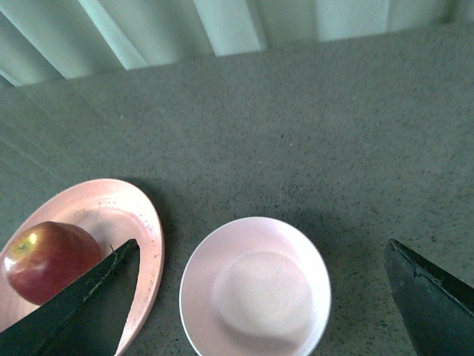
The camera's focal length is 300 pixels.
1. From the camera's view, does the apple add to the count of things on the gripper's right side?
no
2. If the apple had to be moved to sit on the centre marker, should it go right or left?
right
